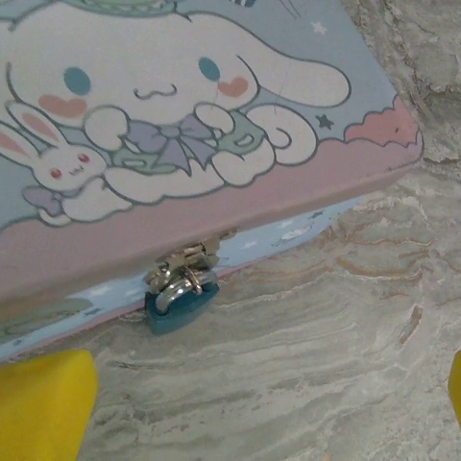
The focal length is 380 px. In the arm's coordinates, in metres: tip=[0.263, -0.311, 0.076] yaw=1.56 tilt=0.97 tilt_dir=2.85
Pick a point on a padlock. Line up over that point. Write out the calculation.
Padlock: pixel (183, 297)
Where the gripper would land: (212, 390)
Gap right in the image ≈ -0.019 m
Gap up in the image ≈ 0.025 m
Image right, in the arm's axes = (cos(yaw), sin(yaw)) = (cos(1.56), sin(1.56)) = (0.011, 1.000)
Image up, in the arm's axes = (-sin(yaw), cos(yaw)) = (-1.000, 0.011)
Move = gap right * image right + gap up * image up = -0.019 * (0.011, 1.000) + 0.025 * (-1.000, 0.011) = (-0.025, -0.019) m
Goal = tip + move = (0.263, -0.311) + (-0.025, -0.019) = (0.238, -0.330) m
Length of the move = sqrt((-0.025)^2 + (-0.019)^2) = 0.031 m
Lined up to begin with (within 0.02 m)? 0.031 >= 0.02, so no
